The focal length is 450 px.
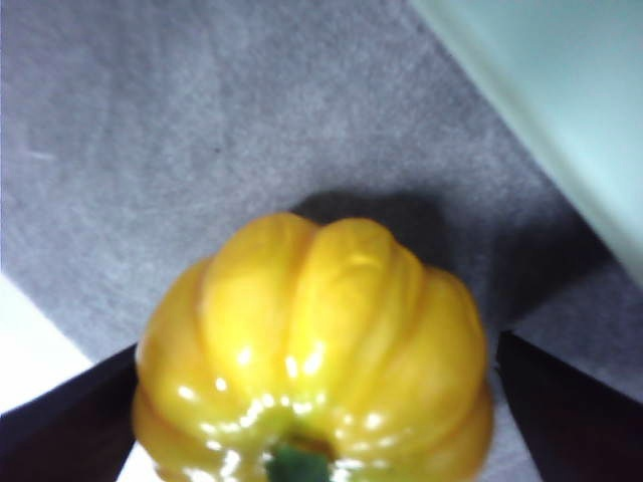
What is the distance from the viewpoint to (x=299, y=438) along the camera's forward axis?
0.273 ft

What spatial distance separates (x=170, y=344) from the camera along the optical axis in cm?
8.8

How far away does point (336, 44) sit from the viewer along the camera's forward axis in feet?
0.379

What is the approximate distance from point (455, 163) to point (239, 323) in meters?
0.070

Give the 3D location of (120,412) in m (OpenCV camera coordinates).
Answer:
(-0.047, 0.039, 0.102)

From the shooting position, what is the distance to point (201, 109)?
0.413ft

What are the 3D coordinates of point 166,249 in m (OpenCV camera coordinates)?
(-0.050, 0.003, 0.139)

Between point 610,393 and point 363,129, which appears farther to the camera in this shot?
point 363,129

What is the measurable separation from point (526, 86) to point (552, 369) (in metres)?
0.066

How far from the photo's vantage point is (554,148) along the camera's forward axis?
0.113m

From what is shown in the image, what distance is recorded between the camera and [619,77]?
0.345 feet

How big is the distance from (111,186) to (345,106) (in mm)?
74

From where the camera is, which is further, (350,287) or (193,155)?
(193,155)

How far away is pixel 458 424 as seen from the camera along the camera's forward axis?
8.7cm

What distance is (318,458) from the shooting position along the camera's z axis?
0.082 m

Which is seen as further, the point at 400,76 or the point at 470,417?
the point at 400,76

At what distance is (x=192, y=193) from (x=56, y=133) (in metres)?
0.045
